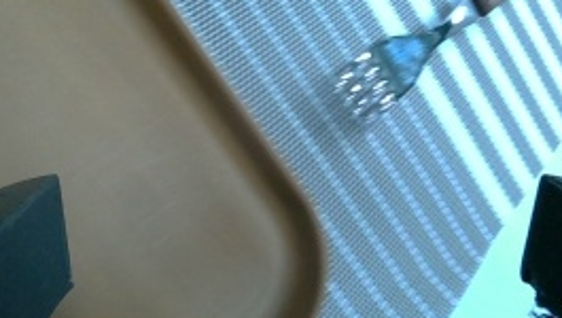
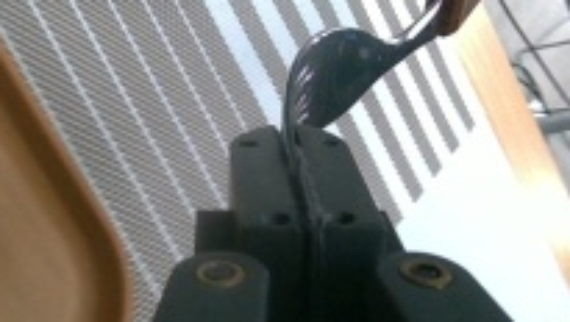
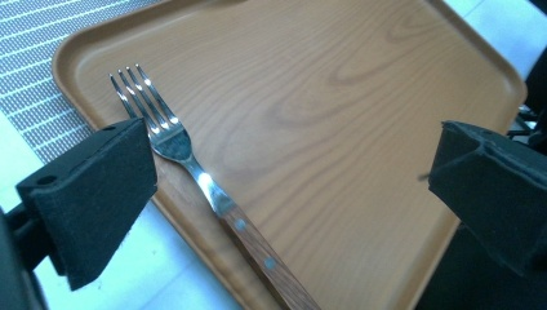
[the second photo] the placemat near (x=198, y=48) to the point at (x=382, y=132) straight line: 11.1 centimeters
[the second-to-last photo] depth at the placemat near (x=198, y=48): 20.4 centimeters
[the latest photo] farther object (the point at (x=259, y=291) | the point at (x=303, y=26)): The point at (x=303, y=26)
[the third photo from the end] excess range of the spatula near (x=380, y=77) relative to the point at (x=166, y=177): 5.2 centimeters
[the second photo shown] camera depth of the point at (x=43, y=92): 16.1 centimeters
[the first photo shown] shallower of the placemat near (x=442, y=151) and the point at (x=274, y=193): The point at (x=274, y=193)
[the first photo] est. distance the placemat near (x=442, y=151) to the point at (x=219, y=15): 10.8 centimeters
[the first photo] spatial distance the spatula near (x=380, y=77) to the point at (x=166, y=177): 9.7 centimeters
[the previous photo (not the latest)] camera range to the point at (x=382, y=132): 28.3 centimeters
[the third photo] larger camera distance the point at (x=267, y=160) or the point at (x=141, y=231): The point at (x=267, y=160)
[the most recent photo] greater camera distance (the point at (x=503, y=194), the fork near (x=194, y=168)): The fork near (x=194, y=168)
